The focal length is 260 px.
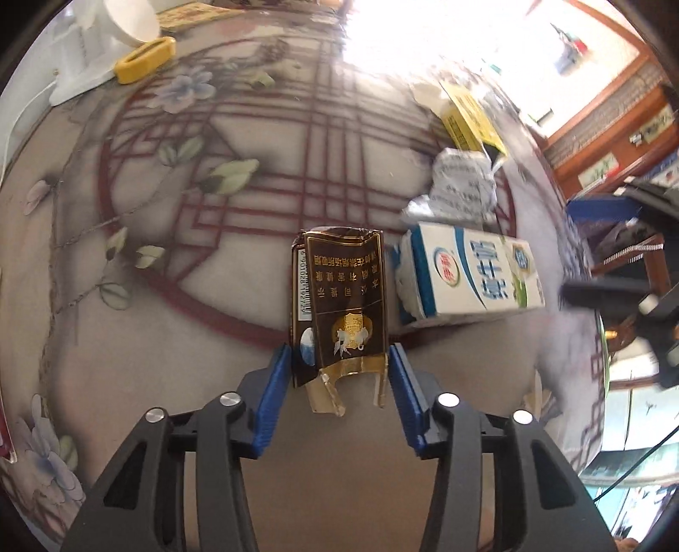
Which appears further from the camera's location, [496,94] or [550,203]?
[496,94]

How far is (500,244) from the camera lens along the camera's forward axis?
0.149m

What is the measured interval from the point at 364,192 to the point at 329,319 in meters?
0.104

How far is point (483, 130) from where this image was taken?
18.3cm

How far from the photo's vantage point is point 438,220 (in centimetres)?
15.7

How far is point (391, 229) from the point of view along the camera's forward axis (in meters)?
0.173

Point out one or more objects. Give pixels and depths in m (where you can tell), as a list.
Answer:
- crushed dark brown cigarette pack [340,306]: 0.118 m
- white appliance [98,47]
- patterned cloth [212,212]: 0.139 m

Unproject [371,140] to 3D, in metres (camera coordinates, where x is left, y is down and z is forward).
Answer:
(-0.028, -0.124, 0.197)

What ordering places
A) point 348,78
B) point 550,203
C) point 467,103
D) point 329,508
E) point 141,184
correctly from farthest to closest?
point 550,203 → point 348,78 → point 467,103 → point 141,184 → point 329,508

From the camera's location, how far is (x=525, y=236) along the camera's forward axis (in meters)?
0.231

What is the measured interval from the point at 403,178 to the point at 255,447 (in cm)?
20.1

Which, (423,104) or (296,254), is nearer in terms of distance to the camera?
(296,254)

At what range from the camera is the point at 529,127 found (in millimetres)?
1656

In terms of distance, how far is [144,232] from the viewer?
0.122 metres

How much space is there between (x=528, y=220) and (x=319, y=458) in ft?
1.048

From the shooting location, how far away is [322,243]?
11.8 cm

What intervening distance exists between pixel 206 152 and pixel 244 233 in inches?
3.01

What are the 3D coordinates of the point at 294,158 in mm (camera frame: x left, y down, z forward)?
(32, -91, 168)
